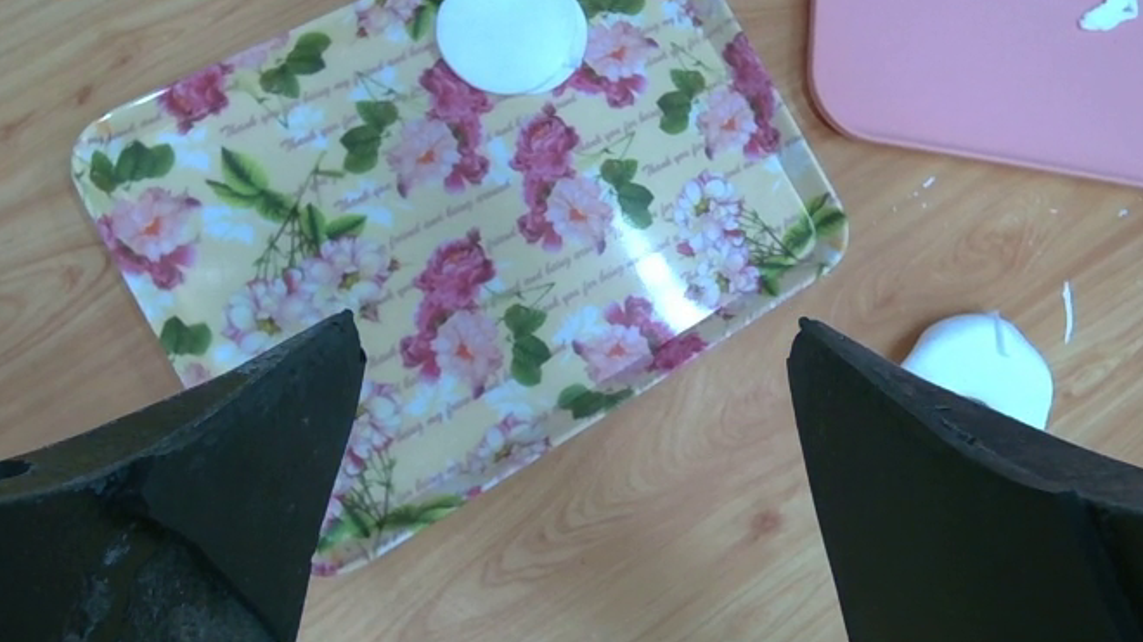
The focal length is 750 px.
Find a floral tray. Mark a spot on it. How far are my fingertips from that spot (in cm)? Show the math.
Where the fingertips would meet: pixel (574, 331), depth ≈ 14.9 cm
Floral tray: pixel (549, 237), depth ≈ 34.7 cm
Forward = object depth - fingertip depth = 34.7 - 14.9 = 19.8 cm
Right of the fingertips ≈ -1.3 cm
Down from the fingertips ≈ -2.0 cm
Straight-line distance = √(forward² + right² + down²) = √(19.8² + (-1.3)² + (-2.0)²) = 19.9 cm
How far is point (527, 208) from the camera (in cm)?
34.7
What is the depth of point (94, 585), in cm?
6.6
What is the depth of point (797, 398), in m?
0.14
